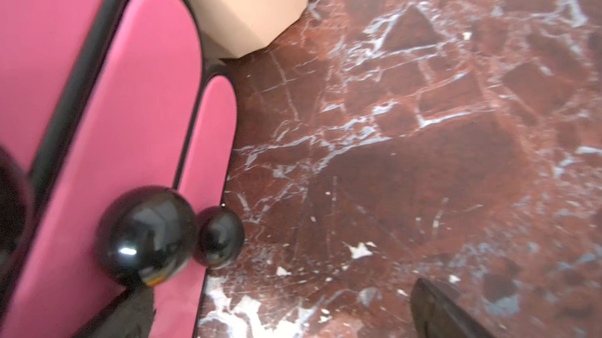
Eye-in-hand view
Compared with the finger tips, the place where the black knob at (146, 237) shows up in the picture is higher.
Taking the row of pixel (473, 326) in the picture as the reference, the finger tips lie above it.
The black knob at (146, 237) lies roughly 5.0 cm from the fingertips.
